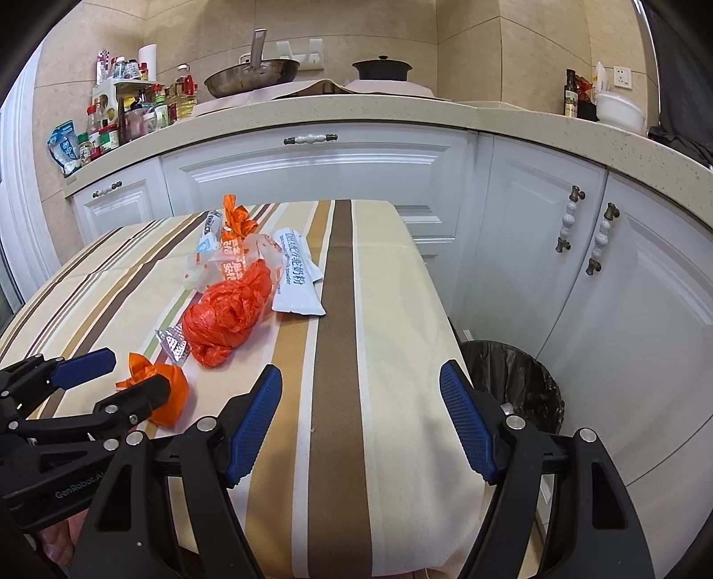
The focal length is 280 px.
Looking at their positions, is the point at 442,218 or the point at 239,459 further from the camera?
the point at 442,218

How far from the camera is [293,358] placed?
7.35 inches

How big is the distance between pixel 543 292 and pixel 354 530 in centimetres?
51.4

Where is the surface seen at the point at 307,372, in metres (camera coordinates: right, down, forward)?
(-0.035, 0.049, 0.177)

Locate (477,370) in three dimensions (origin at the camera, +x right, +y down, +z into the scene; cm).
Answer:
(23.5, 14.3, 49.8)

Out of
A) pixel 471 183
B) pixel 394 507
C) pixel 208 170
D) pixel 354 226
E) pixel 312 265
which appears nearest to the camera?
pixel 394 507

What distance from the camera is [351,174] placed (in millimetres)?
597

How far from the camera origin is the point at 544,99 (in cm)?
53.4

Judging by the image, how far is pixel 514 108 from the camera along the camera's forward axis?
55.0 centimetres

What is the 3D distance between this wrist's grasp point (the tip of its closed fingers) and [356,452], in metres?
0.047

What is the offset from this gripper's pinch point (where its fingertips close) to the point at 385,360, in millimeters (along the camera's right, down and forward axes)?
(16, 6, 57)

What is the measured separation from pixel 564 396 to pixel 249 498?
20.72 inches

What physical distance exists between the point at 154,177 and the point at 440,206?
0.756 meters

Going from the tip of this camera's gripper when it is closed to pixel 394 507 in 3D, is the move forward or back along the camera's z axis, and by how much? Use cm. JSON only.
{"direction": "back", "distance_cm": 2.4}

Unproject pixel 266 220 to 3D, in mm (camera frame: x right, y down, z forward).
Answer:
(-153, -129, 417)

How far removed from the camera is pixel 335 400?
160 mm

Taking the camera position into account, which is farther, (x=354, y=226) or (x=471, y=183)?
(x=471, y=183)

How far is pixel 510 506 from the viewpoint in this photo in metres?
0.041

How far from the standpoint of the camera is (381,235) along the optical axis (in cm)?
35.5

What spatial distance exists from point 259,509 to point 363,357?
12.2cm

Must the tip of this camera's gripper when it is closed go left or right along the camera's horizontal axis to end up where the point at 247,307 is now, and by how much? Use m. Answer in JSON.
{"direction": "left", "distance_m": 0.077}

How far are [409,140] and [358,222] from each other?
325mm

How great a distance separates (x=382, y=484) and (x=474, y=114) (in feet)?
2.356

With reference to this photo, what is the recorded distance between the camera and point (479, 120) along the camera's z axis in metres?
0.510

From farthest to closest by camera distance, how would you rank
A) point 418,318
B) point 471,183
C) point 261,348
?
point 471,183 > point 418,318 > point 261,348

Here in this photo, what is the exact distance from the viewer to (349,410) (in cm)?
15.4

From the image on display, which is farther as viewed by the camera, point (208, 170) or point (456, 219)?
point (456, 219)
